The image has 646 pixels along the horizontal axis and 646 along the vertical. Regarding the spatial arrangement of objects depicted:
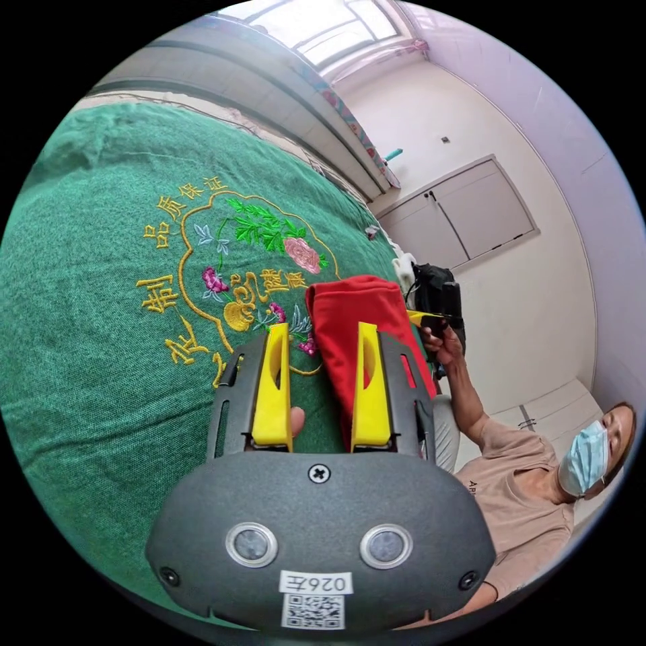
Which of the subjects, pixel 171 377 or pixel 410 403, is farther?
pixel 171 377

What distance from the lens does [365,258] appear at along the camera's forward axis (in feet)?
1.507

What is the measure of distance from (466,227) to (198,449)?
9.023 feet

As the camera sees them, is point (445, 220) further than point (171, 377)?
Yes

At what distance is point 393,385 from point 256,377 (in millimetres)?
63

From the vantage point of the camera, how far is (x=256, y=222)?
0.658ft

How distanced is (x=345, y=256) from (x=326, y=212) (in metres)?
0.131

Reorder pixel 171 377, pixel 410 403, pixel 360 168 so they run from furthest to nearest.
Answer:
1. pixel 360 168
2. pixel 171 377
3. pixel 410 403

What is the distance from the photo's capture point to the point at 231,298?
0.498 ft

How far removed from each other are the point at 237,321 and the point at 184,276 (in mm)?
58

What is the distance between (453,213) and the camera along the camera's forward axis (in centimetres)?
173.6

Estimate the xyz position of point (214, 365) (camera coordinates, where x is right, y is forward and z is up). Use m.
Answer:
(-0.081, 0.123, -0.026)

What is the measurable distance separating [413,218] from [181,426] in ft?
8.871

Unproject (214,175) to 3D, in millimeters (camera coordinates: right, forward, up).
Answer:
(-139, 165, 192)

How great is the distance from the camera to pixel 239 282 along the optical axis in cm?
16.2

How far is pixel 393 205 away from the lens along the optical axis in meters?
2.073

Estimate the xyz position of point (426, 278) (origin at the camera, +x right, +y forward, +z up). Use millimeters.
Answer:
(376, 627, 185)

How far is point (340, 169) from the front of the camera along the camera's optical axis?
55.53 inches

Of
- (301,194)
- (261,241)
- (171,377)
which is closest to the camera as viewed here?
(171,377)

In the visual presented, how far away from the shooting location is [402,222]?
209.7cm

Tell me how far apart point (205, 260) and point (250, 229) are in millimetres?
77

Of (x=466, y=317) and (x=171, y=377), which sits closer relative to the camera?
(x=171, y=377)

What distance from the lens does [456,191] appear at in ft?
5.278
